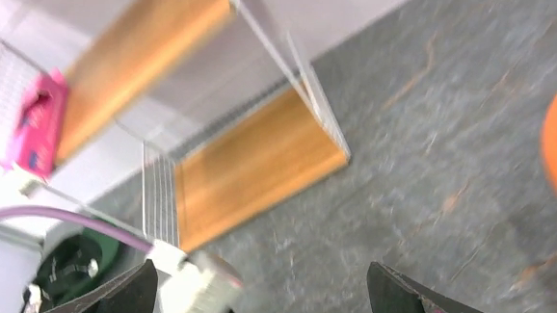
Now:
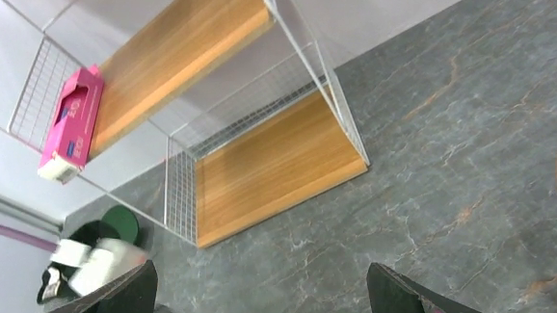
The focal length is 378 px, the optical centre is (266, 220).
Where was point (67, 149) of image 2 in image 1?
[30, 160]
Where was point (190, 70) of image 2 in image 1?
[153, 69]
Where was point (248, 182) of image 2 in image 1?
[228, 183]
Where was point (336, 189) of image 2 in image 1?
[318, 184]
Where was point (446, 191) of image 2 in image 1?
[430, 179]
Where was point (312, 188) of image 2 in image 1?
[294, 185]
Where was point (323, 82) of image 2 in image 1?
[297, 74]
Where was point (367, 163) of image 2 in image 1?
[348, 155]
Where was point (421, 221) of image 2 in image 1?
[407, 212]
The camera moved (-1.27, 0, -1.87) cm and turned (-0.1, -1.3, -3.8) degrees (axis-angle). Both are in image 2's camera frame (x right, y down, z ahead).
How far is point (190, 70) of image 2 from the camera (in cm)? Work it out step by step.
Match in image 1: (153, 69)
Lens distortion: small
Without the rotation = (153, 69) rotated by (0.1, 1.3, 3.8) degrees = (172, 62)
Shift in x = 172 - 190 = -18 px
Pixels from centre = 172 - 266 = -94 px
Depth = (focal length * move right - pixels from centre * move ahead) / shift = (378 * (-1.27) - (-94) * (-1.87)) / (-18) = (-480.06 - 175.78) / (-18) = -655.84 / (-18) = 36.4 cm
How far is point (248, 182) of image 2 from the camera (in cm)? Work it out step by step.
Match in image 1: (228, 183)
Lens distortion: small
Without the rotation = (228, 183) rotated by (0.1, 1.3, 3.8) degrees = (239, 180)
Shift in x = 239 - 248 = -9 px, too small to triangulate
Estimated depth ≈ 60.6 cm
